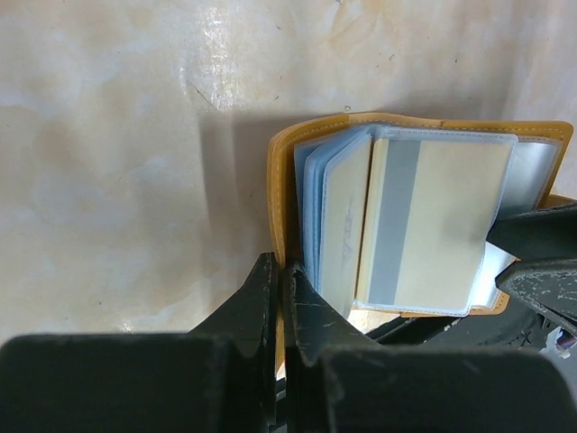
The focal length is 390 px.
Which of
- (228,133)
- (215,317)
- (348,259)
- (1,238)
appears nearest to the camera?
(215,317)

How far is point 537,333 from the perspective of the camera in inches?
14.34

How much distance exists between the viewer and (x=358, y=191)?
0.155m

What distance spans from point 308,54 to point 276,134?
0.101 ft

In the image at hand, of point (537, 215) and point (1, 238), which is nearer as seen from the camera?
point (1, 238)

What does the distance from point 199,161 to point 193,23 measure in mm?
43

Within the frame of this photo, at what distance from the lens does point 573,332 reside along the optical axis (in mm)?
155

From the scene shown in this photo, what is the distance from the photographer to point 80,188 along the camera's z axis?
0.117 metres

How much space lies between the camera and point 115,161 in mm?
119

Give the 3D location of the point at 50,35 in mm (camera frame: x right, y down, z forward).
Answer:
(-62, -47, 99)

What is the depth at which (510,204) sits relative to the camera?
0.173 metres

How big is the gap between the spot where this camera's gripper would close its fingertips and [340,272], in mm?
25

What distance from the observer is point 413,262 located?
7.10 inches

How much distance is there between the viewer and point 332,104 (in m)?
0.154

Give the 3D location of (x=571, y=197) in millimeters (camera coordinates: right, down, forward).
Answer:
(219, -15, 304)

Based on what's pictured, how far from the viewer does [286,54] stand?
0.136 m

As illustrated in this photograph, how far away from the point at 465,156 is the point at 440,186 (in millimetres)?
15

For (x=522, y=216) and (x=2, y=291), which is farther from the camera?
(x=522, y=216)

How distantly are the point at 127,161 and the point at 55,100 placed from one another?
0.085 feet

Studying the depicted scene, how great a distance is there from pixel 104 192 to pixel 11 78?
39mm

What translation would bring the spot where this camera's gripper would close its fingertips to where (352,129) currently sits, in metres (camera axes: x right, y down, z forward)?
(0.029, -0.054, 0.007)

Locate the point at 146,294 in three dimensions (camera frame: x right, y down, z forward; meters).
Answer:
(-0.053, 0.029, 0.143)

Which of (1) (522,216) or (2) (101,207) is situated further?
(1) (522,216)

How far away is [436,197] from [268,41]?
93 millimetres

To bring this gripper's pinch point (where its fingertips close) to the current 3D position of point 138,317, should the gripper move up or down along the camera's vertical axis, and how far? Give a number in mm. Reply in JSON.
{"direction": "down", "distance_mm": 18}

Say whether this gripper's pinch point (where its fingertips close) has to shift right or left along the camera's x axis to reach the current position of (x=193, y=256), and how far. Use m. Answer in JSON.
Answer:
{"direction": "left", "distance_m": 0.033}

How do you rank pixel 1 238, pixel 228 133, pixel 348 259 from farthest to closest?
pixel 348 259 > pixel 228 133 > pixel 1 238
